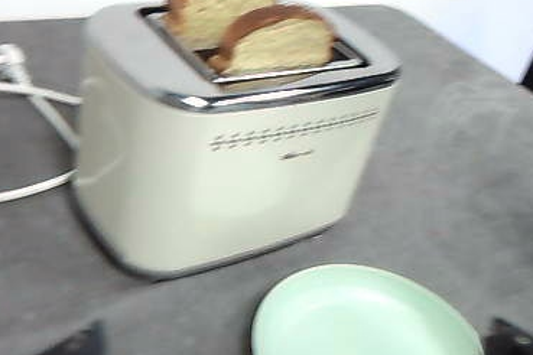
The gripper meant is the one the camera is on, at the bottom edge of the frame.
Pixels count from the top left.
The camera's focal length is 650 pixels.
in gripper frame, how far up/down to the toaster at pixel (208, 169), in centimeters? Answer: It's 6.6 cm down in the gripper's frame.
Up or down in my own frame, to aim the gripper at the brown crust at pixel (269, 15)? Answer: You'd move up.
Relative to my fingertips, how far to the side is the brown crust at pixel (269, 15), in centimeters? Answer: 2.0 cm left, more or less.
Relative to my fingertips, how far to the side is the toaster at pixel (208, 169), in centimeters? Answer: 6.4 cm left, more or less.
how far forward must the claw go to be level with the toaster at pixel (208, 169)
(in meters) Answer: The toaster at pixel (208, 169) is 0.338 m ahead.
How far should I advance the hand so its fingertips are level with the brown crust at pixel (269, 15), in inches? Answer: About 14.3 in, forward only.
